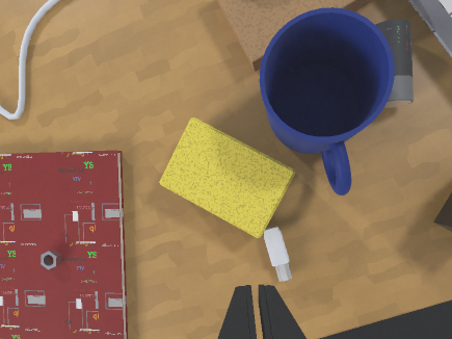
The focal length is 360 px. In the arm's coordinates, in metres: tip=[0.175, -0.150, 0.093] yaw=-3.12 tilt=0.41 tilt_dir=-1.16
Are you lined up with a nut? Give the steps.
Nut: at (47, 262)
Where the gripper would land: (272, 229)
Offset right in the picture ≈ -0.219 m
Offset up in the picture ≈ -0.030 m
Picture right, in the arm's axes = (cos(yaw), sin(yaw)) = (cos(-3.12), sin(-3.12)) = (-1.000, -0.022)
Picture up, in the arm's axes = (-sin(yaw), cos(yaw)) = (0.022, -1.000)
Move = offset right * picture right + offset up * picture up = -0.219 * (-1.000, -0.022) + (-0.030) * (0.022, -1.000) = (0.218, 0.035) m
Goal = tip + move = (0.175, -0.150) + (0.218, 0.035) = (0.393, -0.115) m
Length of the move = sqrt(0.218^2 + 0.035^2) = 0.221 m
Lined up (within 0.02 m)? 0.221 >= 0.02, so no
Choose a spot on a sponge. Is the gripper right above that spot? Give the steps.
Sponge: at (227, 177)
Where the gripper would land: (272, 229)
Offset right in the picture ≈ -0.035 m
Offset up in the picture ≈ 0.047 m
Picture right, in the arm's axes = (cos(yaw), sin(yaw)) = (cos(-3.12), sin(-3.12)) = (-1.000, -0.022)
Picture up, in the arm's axes = (-sin(yaw), cos(yaw)) = (0.022, -1.000)
Move = offset right * picture right + offset up * picture up = -0.035 * (-1.000, -0.022) + 0.047 * (0.022, -1.000) = (0.036, -0.046) m
Goal = tip + move = (0.175, -0.150) + (0.036, -0.046) = (0.211, -0.196) m
Length of the move = sqrt(0.036^2 + (-0.046)^2) = 0.058 m
Lined up (within 0.02 m)? 0.058 >= 0.02, so no
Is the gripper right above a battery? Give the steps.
Battery: at (402, 60)
Where the gripper would land: (272, 229)
Offset right in the picture ≈ 0.102 m
Offset up in the picture ≈ 0.132 m
Picture right, in the arm's axes = (cos(yaw), sin(yaw)) = (cos(-3.12), sin(-3.12)) = (-1.000, -0.022)
Picture up, in the arm's axes = (-sin(yaw), cos(yaw)) = (0.022, -1.000)
Move = offset right * picture right + offset up * picture up = 0.102 * (-1.000, -0.022) + 0.132 * (0.022, -1.000) = (-0.099, -0.134) m
Goal = tip + move = (0.175, -0.150) + (-0.099, -0.134) = (0.076, -0.284) m
Length of the move = sqrt((-0.099)^2 + (-0.134)^2) = 0.167 m
Lined up (within 0.02 m)? 0.167 >= 0.02, so no
